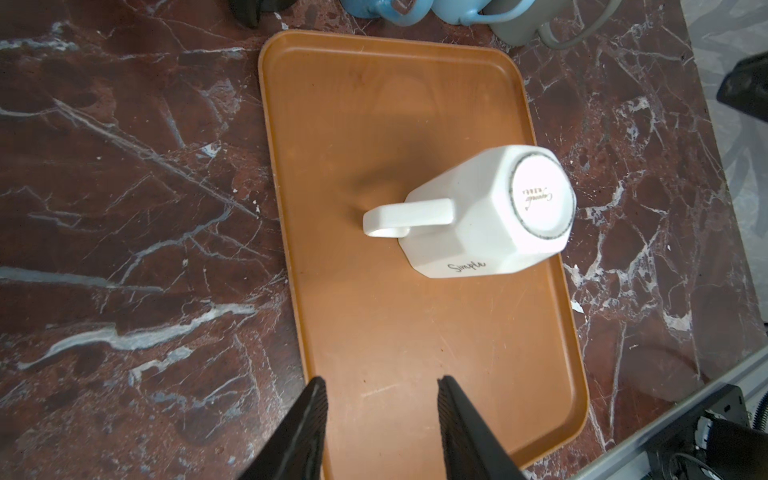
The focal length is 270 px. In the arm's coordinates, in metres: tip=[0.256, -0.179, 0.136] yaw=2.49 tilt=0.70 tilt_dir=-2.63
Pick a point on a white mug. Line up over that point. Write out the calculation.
White mug: at (486, 221)
Spot straight below the gripper: (328, 335)
Error right in the picture ≈ 0.066 m
Error up in the picture ≈ 0.067 m
Picture right, in the arm's axes = (cos(yaw), sin(yaw)) = (cos(2.49), sin(2.49)) = (-0.795, 0.606)
Picture up, in the arm's axes = (-sin(yaw), cos(yaw)) = (-0.606, -0.795)
Move = error right × picture right + error up × picture up = 0.066 × (-0.795, 0.606) + 0.067 × (-0.606, -0.795) = (-0.093, -0.013) m
Goal = tip + move = (0.256, -0.179) + (-0.093, -0.013) = (0.163, -0.192) m
Length of the move = √((-0.093)² + (-0.013)²) = 0.094 m
Lined up before the move (within 0.02 m)? 0.094 ≥ 0.02, so no
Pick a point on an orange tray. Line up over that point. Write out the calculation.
Orange tray: at (380, 112)
Spot straight below the gripper: (328, 335)
Error right in the picture ≈ 0.040 m
Error up in the picture ≈ 0.183 m
Picture right, in the arm's axes = (cos(yaw), sin(yaw)) = (cos(2.49), sin(2.49)) = (-0.795, 0.606)
Picture up, in the arm's axes = (-sin(yaw), cos(yaw)) = (-0.606, -0.795)
Move = error right × picture right + error up × picture up = 0.040 × (-0.795, 0.606) + 0.183 × (-0.606, -0.795) = (-0.143, -0.121) m
Goal = tip + move = (0.256, -0.179) + (-0.143, -0.121) = (0.113, -0.300) m
Length of the move = √((-0.143)² + (-0.121)²) = 0.187 m
Lined up before the move (within 0.02 m)? 0.187 ≥ 0.02, so no
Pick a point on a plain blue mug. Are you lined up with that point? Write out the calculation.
Plain blue mug: at (462, 15)
Spot straight below the gripper: (328, 335)
Error right in the picture ≈ 0.122 m
Error up in the picture ≈ 0.290 m
Picture right, in the arm's axes = (cos(yaw), sin(yaw)) = (cos(2.49), sin(2.49)) = (-0.795, 0.606)
Picture up, in the arm's axes = (-sin(yaw), cos(yaw)) = (-0.606, -0.795)
Move = error right × picture right + error up × picture up = 0.122 × (-0.795, 0.606) + 0.290 × (-0.606, -0.795) = (-0.273, -0.157) m
Goal = tip + move = (0.256, -0.179) + (-0.273, -0.157) = (-0.017, -0.336) m
Length of the move = √((-0.273)² + (-0.157)²) = 0.315 m
Lined up (within 0.02 m)? 0.315 ≥ 0.02, so no
